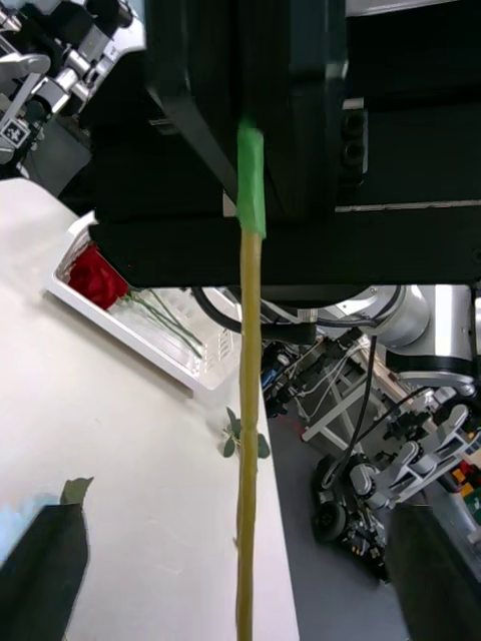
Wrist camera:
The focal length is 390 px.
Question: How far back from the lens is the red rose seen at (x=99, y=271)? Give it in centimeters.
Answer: 63.8 centimeters.

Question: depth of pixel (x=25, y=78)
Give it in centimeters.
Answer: 185.3 centimeters.

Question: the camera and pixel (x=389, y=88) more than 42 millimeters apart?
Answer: Yes.

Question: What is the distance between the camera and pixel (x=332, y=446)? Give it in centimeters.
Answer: 310.6 centimeters.

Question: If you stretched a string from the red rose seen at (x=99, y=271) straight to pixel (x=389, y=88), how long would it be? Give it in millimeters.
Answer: 605 millimeters.

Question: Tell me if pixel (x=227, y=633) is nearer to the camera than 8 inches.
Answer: No.

